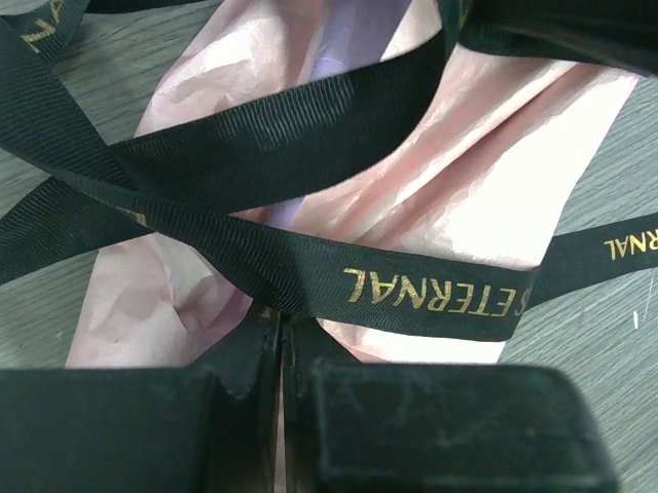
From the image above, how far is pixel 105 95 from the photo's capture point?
127 millimetres

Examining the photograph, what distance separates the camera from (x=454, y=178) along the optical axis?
0.428ft

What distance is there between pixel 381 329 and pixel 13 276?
0.10m

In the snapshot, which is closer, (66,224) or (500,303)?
(66,224)

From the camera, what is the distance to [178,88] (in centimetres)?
11.5

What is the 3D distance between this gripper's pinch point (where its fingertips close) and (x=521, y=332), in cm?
11.0

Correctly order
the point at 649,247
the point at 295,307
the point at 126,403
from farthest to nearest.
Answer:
the point at 649,247, the point at 295,307, the point at 126,403

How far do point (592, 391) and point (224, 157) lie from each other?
7.85 inches

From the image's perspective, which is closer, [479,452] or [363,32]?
[479,452]

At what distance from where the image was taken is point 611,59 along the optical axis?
9.1 centimetres

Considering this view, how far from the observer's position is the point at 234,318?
0.12 meters

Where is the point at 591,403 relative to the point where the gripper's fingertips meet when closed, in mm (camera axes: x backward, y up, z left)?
(-66, -53, -137)

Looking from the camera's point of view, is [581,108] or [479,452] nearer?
[479,452]

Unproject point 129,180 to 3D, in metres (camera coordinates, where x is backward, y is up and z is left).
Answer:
(-0.111, 0.017, 0.052)

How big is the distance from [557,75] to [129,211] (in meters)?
0.12

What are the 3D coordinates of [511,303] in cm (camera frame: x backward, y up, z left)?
(-14.1, -1.7, -5.5)

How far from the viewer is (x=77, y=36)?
123 millimetres

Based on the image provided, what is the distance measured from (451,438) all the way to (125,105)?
0.13 meters

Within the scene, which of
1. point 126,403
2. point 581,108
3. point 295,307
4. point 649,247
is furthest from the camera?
point 649,247

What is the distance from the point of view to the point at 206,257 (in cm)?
10.5

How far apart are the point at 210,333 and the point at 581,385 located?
0.18m

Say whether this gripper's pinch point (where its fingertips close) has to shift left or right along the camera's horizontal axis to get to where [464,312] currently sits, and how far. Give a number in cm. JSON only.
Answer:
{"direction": "right", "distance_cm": 5.6}

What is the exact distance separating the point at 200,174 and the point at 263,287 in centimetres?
3.5

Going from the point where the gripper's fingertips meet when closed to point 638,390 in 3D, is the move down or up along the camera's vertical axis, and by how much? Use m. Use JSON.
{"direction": "down", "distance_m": 0.051}

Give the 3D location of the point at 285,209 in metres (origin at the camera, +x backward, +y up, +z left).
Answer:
(-0.124, 0.011, 0.013)

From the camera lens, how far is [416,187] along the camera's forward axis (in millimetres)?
130

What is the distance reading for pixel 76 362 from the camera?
111 mm
